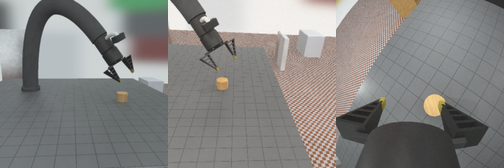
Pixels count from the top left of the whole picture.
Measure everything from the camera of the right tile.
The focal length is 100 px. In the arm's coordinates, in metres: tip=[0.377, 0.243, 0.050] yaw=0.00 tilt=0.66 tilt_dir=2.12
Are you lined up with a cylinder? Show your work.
Cylinder: at (432, 104)
Going straight down, the gripper lands at: (424, 103)
Error right in the picture ≈ 0.017 m
Error up in the picture ≈ -0.002 m
Picture right, in the arm's axes = (cos(yaw), sin(yaw)) = (cos(0.00), sin(0.00)) = (1.000, 0.000)
Picture up, in the arm's axes = (-sin(yaw), cos(yaw)) = (0.000, 1.000)
Move = error right × picture right + error up × picture up = 0.017 × (1.000, 0.000) + (-0.002) × (0.000, 1.000) = (0.017, -0.002) m
New position = tip + move = (0.377, 0.243) + (0.017, -0.002) = (0.394, 0.241) m
Length of the move = √(0.017² + (-0.002)²) = 0.017 m
Lined up (within 0.02 m)? 0.017 < 0.02, so yes
